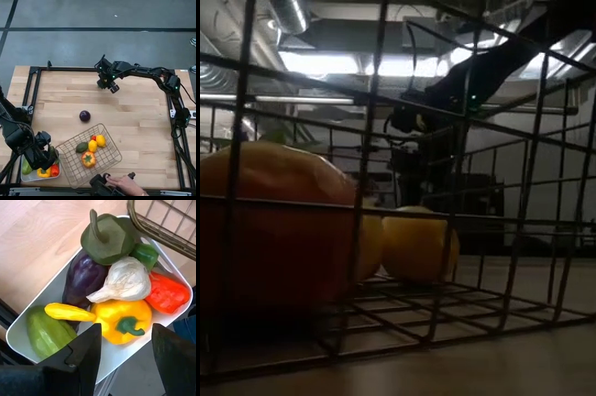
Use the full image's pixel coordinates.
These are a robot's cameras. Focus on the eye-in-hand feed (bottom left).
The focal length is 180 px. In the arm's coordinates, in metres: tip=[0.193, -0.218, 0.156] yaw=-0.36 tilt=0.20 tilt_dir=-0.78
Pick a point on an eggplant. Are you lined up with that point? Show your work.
Eggplant: pixel (82, 276)
Spot straight below the gripper: (98, 282)
Error right in the picture ≈ -0.017 m
Error up in the picture ≈ 0.006 m
Picture right, in the arm's axes = (cos(yaw), sin(yaw)) = (cos(-0.36), sin(-0.36)) = (0.936, -0.352)
Picture up, in the arm's axes = (-sin(yaw), cos(yaw)) = (0.352, 0.936)
Move = error right × picture right + error up × picture up = -0.017 × (0.936, -0.352) + 0.006 × (0.352, 0.936) = (-0.014, 0.012) m
Target = tip + move = (0.193, -0.218) + (-0.014, 0.012) = (0.179, -0.206) m
Distance to move = √((-0.014)² + 0.012²) = 0.018 m
Lined up (within 0.02 m)? 0.018 < 0.02, so yes
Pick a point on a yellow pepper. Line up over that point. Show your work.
Yellow pepper: pixel (123, 321)
Spot straight below the gripper: (98, 282)
Error right in the picture ≈ 0.028 m
Error up in the picture ≈ -0.048 m
Picture right, in the arm's axes = (cos(yaw), sin(yaw)) = (cos(-0.36), sin(-0.36)) = (0.936, -0.352)
Picture up, in the arm's axes = (-sin(yaw), cos(yaw)) = (0.352, 0.936)
Move = error right × picture right + error up × picture up = 0.028 × (0.936, -0.352) + (-0.048) × (0.352, 0.936) = (0.009, -0.055) m
Target = tip + move = (0.193, -0.218) + (0.009, -0.055) = (0.202, -0.273) m
Distance to move = √(0.009² + (-0.055)²) = 0.056 m
Lined up before moving (within 0.02 m)? 0.056 ≥ 0.02, so no
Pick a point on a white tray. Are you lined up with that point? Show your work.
White tray: pixel (27, 342)
Spot straight below the gripper: (98, 282)
Error right in the picture ≈ -0.091 m
Error up in the picture ≈ -0.077 m
Picture right, in the arm's axes = (cos(yaw), sin(yaw)) = (cos(-0.36), sin(-0.36)) = (0.936, -0.352)
Picture up, in the arm's axes = (-sin(yaw), cos(yaw)) = (0.352, 0.936)
Move = error right × picture right + error up × picture up = -0.091 × (0.936, -0.352) + (-0.077) × (0.352, 0.936) = (-0.112, -0.040) m
Target = tip + move = (0.193, -0.218) + (-0.112, -0.040) = (0.081, -0.258) m
Distance to move = √((-0.112)² + (-0.040)²) = 0.119 m
Lined up (within 0.02 m)? 0.119 ≥ 0.02, so no
